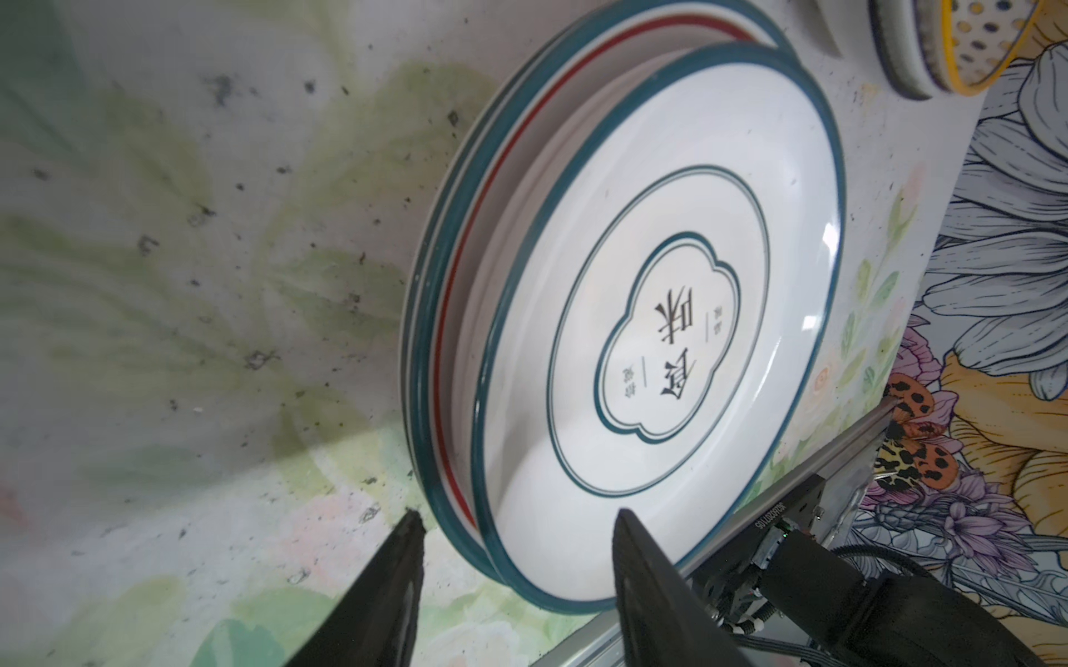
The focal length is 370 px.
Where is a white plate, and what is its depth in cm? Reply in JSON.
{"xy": [695, 198], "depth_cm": 12.2}
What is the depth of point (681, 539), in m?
0.168
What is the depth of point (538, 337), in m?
0.100
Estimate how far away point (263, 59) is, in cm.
8.2
